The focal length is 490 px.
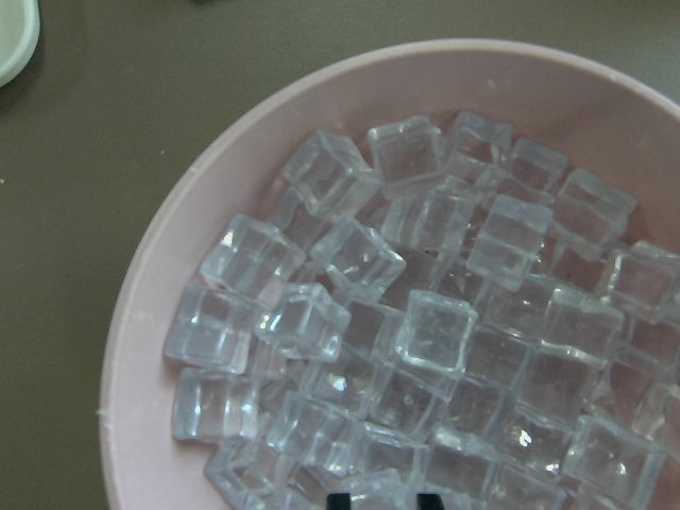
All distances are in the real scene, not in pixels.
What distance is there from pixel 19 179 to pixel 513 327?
230 millimetres

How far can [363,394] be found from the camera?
7.13 inches

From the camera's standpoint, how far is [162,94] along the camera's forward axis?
0.776 ft

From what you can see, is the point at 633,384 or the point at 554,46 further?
the point at 554,46

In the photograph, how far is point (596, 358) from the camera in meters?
0.18

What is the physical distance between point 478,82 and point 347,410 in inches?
4.79

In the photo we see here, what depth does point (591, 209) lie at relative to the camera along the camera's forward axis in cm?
17.5

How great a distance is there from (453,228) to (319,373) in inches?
2.84

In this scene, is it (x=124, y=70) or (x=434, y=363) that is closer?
(x=434, y=363)

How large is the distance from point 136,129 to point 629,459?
0.25 metres

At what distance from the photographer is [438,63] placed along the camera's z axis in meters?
0.15

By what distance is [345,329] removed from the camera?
0.592 ft

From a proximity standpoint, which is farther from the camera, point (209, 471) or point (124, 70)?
point (124, 70)

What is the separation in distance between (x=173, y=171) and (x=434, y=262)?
132 mm

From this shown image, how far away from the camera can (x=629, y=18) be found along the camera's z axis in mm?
247

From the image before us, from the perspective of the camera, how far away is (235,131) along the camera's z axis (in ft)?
0.45

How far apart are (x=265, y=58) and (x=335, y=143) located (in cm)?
10.1

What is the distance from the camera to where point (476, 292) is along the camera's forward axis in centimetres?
18.3

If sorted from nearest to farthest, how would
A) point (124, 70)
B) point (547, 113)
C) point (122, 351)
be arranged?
point (122, 351)
point (547, 113)
point (124, 70)

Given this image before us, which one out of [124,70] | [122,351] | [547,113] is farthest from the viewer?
[124,70]

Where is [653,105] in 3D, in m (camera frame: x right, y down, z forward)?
(0.094, -0.044, 0.146)

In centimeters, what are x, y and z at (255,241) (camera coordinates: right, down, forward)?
(-2.9, -0.4, 16.6)

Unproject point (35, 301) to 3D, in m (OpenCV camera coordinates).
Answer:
(-0.141, 0.022, 0.227)
